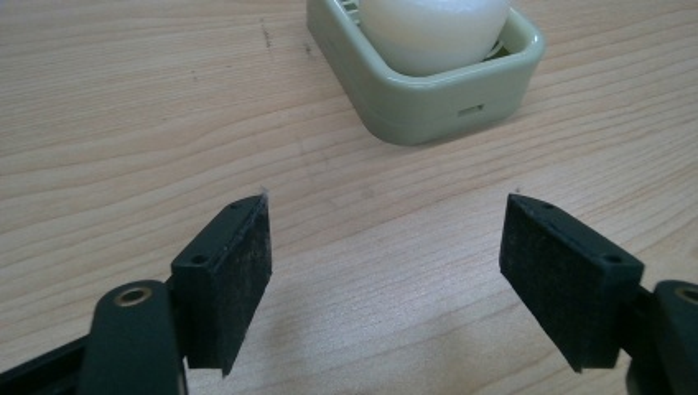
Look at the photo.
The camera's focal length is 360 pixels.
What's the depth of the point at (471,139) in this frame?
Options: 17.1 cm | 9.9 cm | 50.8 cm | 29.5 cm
17.1 cm
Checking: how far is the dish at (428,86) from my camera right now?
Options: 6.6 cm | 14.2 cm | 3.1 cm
14.2 cm
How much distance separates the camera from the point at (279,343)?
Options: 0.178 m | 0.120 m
0.120 m
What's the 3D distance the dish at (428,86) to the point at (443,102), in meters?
0.013 m.
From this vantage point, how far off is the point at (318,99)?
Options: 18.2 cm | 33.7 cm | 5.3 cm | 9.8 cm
18.2 cm
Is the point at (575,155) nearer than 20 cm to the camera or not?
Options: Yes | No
Yes
